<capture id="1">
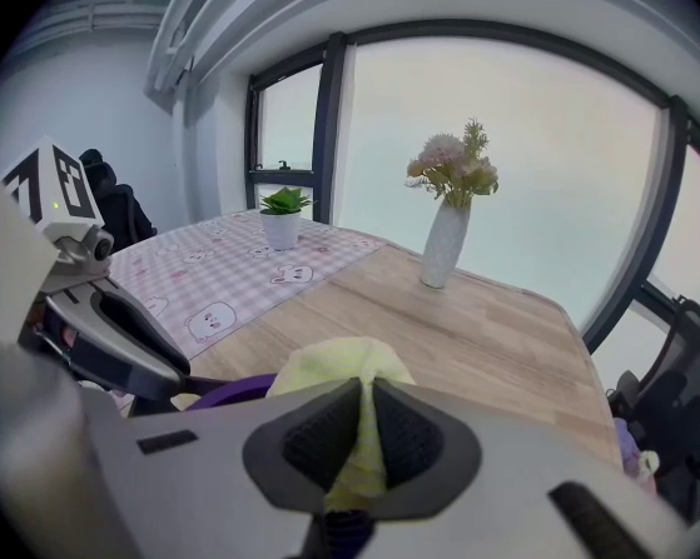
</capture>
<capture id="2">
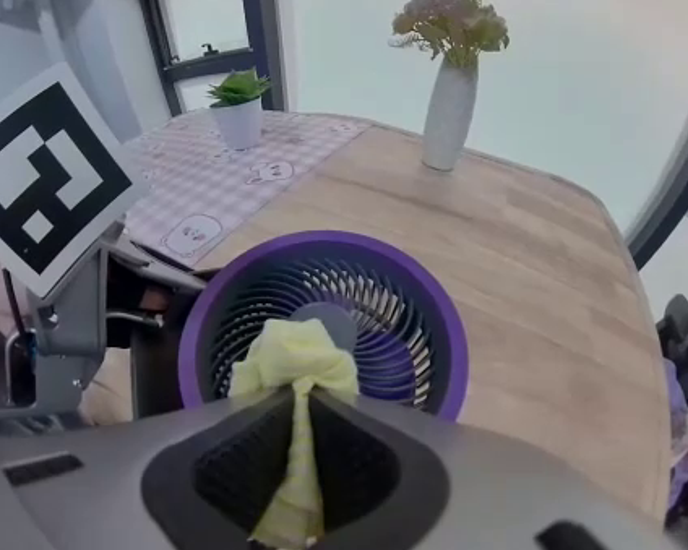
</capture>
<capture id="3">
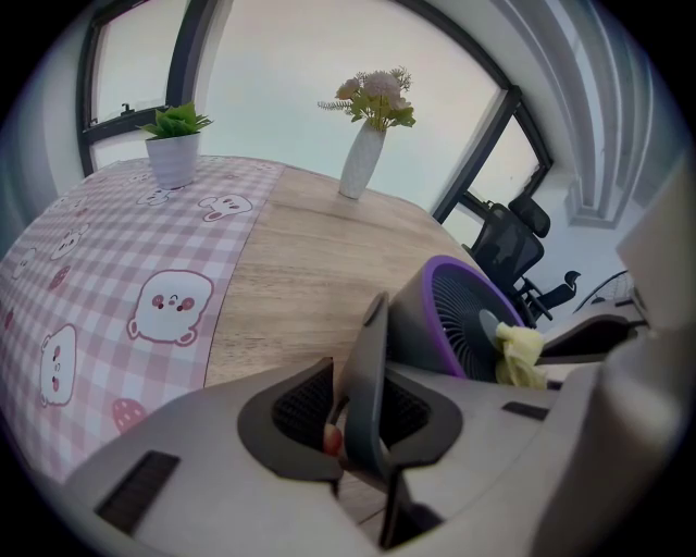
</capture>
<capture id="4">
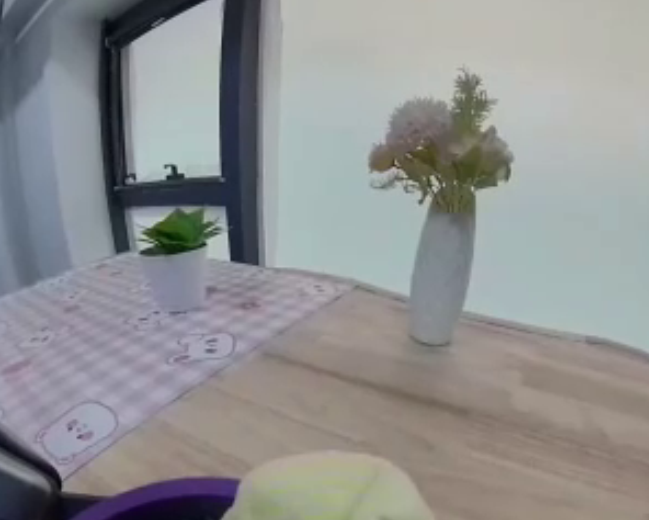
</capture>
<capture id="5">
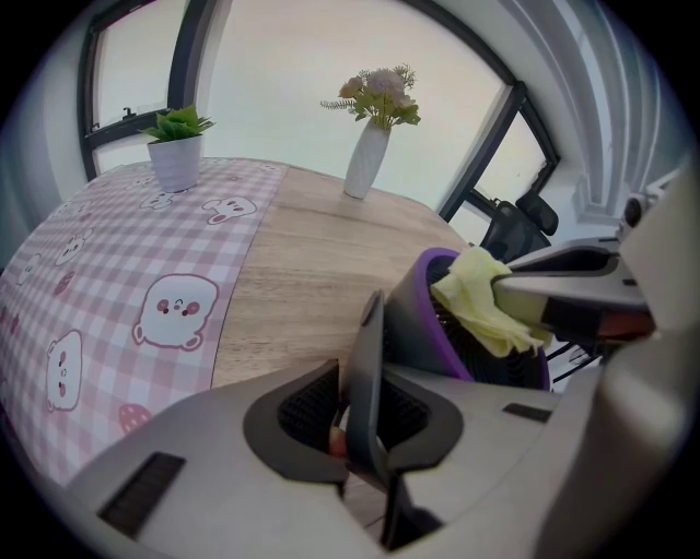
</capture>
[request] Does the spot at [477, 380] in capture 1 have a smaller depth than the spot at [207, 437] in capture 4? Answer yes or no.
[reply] yes
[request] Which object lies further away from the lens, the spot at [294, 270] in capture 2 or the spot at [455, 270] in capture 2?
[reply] the spot at [455, 270] in capture 2
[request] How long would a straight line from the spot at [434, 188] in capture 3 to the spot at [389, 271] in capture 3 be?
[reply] 43.8 inches
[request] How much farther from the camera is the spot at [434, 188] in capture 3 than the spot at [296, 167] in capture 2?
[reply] 23.1 inches
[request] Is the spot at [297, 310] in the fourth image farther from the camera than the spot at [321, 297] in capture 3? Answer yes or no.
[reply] yes
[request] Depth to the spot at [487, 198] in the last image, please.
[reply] 39.8 inches
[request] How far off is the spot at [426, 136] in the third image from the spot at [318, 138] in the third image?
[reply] 24.7 inches
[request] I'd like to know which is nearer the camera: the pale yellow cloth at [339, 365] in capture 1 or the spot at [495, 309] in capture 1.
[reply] the pale yellow cloth at [339, 365] in capture 1
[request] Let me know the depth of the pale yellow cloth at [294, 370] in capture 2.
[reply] 4.3 inches
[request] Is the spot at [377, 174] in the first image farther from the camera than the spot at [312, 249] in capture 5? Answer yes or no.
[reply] yes
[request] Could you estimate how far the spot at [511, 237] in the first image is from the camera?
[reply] 26.3 inches
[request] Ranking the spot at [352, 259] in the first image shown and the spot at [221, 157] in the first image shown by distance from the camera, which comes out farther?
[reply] the spot at [221, 157] in the first image shown
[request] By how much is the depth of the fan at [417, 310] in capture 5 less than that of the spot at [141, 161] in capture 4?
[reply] 61.8 inches
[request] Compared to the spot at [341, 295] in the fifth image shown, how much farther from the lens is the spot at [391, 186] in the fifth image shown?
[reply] 30.2 inches
